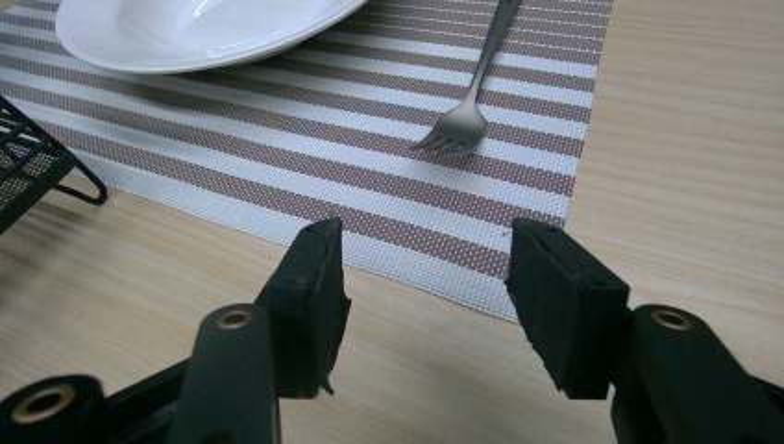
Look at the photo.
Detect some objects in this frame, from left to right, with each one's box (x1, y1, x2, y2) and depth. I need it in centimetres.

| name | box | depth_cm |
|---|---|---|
| striped placemat | [0, 0, 612, 320] | 20.5 |
| black metal rack | [0, 96, 107, 235] | 17.6 |
| white plate | [55, 0, 366, 74] | 23.4 |
| metal fork | [409, 0, 523, 155] | 18.9 |

